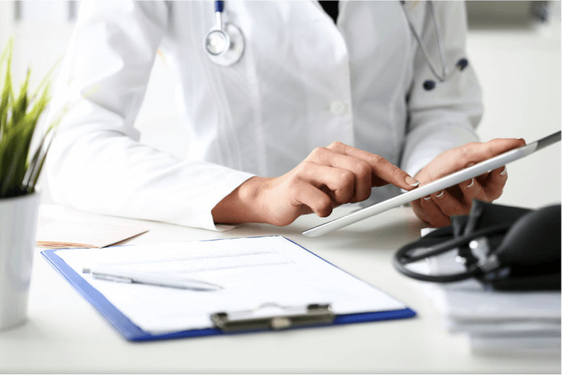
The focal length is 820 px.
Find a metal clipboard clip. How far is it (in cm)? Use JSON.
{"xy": [275, 320], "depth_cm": 69.4}
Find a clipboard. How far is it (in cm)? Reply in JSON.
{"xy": [221, 317], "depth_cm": 69.3}
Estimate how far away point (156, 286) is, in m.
0.78
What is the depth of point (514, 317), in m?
0.66
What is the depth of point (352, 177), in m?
0.95
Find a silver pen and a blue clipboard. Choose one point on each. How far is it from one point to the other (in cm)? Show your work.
Silver pen: pixel (150, 278), depth ≈ 78.3 cm
Blue clipboard: pixel (143, 334), depth ≈ 67.9 cm
Offset across the image ≈ 3.7 cm
Depth offset = 78.3 − 67.9 = 10.4 cm
Distance = √(offset across the image² + depth offset²) = √(3.7² + 10.4²) = 11.0 cm
